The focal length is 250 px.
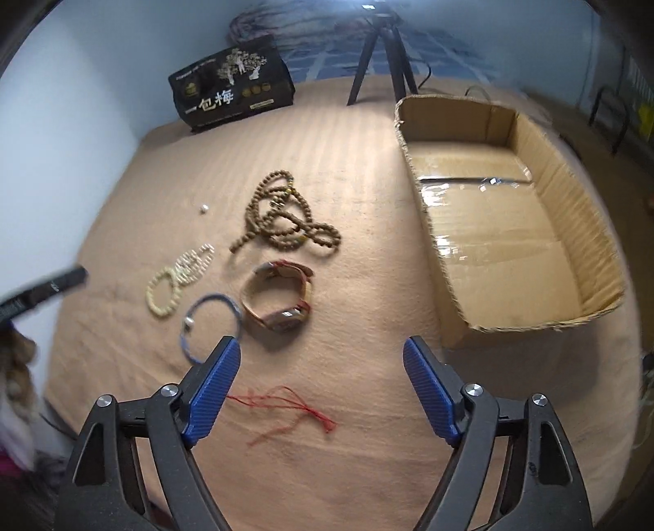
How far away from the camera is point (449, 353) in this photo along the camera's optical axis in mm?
165

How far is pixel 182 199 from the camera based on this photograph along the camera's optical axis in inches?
12.86

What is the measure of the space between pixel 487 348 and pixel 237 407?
0.206 m

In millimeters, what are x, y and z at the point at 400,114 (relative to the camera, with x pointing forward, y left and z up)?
(235, -90, 178)

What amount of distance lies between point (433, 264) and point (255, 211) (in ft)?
0.619

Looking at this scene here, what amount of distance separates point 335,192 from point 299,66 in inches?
23.61

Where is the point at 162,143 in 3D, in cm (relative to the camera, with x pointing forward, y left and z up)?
(47.0, 39.5, 31.6)

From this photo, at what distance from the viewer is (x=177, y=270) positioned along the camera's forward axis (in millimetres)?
262

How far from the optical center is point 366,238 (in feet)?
0.736

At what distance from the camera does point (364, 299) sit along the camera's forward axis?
0.655 ft

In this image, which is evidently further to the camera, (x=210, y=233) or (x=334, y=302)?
(x=210, y=233)

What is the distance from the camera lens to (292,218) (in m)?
0.234

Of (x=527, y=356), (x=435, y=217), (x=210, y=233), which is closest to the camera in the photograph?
(x=527, y=356)

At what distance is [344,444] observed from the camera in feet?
0.497

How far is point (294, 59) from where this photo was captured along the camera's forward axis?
61.7 centimetres

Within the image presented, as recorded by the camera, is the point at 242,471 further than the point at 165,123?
No

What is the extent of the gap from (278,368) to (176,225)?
0.244m
